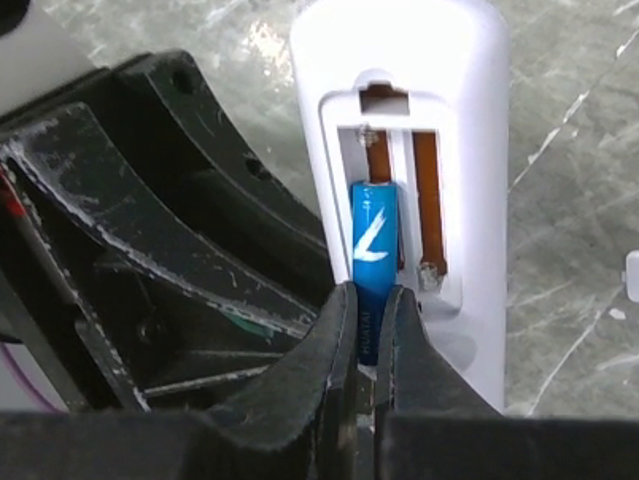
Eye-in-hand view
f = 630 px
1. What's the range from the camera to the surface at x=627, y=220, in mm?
Around 299 mm
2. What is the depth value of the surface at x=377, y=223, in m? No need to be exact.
Around 0.14 m
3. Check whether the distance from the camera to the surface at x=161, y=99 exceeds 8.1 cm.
Yes
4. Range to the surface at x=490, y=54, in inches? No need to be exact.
Around 5 in
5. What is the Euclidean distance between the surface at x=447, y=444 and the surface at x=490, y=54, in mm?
Around 103 mm
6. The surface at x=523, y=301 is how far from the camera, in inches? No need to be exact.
Around 13 in
